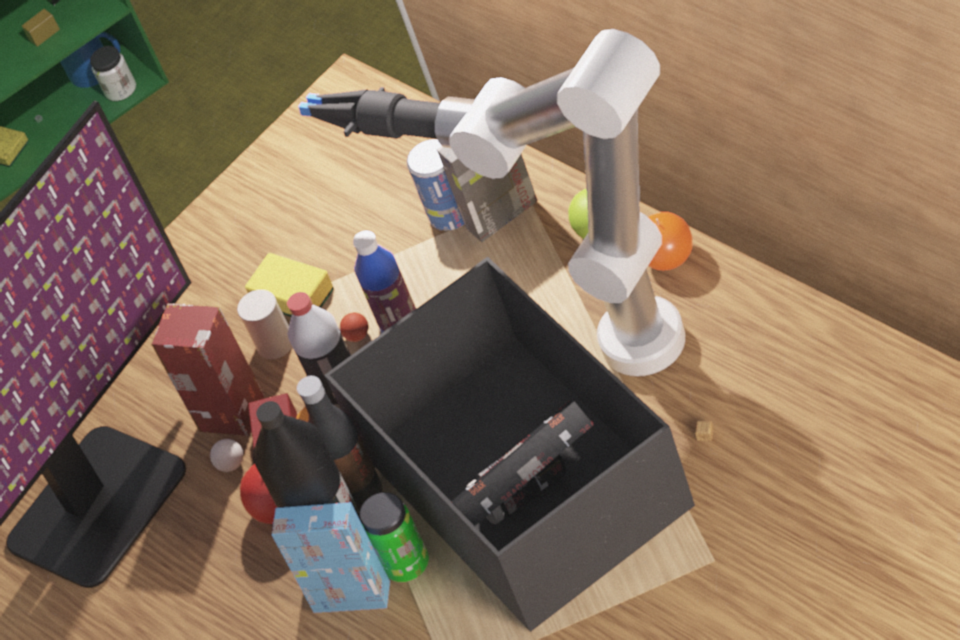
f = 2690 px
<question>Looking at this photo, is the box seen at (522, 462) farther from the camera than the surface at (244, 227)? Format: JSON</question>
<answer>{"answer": false}</answer>
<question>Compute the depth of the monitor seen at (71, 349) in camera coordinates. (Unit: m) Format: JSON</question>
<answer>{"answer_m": 3.40}</answer>
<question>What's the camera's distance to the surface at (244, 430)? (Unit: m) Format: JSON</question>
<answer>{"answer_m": 3.55}</answer>
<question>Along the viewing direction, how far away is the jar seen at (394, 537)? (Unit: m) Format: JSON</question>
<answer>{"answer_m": 3.28}</answer>
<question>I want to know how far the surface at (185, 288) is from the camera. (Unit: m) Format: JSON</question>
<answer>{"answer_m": 3.56}</answer>
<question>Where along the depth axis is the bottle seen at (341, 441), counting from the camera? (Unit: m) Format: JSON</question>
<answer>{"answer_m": 3.33}</answer>
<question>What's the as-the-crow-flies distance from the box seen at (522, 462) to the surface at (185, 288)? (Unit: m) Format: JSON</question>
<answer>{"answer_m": 0.56}</answer>
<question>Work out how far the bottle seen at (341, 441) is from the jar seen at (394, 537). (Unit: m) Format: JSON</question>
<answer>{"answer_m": 0.15}</answer>
